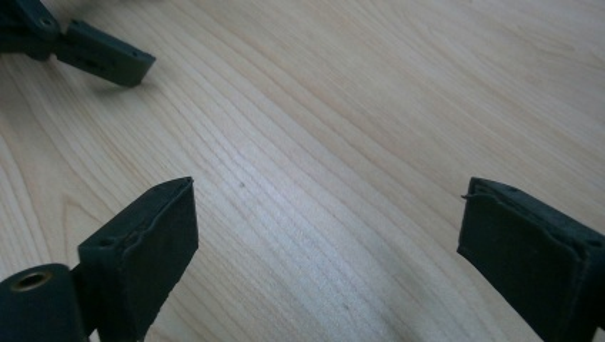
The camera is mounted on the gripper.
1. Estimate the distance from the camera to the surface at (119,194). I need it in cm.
14.6 cm.
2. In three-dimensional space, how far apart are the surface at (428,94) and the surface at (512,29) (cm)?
9.3 cm.
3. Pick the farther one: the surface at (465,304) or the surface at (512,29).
The surface at (512,29).
